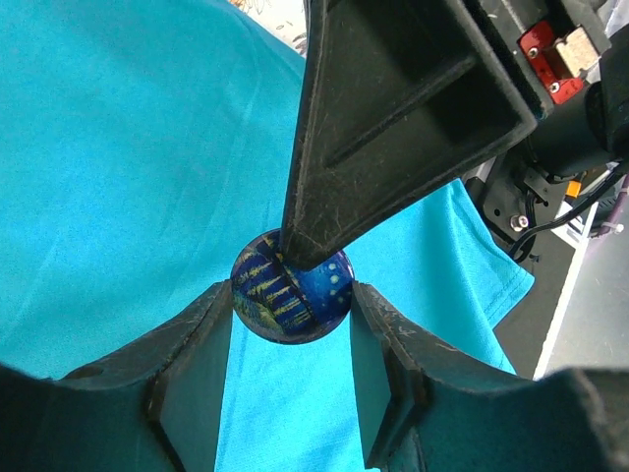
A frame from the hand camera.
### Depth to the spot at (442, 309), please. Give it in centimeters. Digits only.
30.4

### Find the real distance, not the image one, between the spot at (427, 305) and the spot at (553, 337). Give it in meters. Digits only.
0.130

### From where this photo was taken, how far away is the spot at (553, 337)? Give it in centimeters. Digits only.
35.1

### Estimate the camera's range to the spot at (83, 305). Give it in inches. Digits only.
9.0

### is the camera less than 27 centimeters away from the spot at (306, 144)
yes

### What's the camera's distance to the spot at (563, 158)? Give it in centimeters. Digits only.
34.2

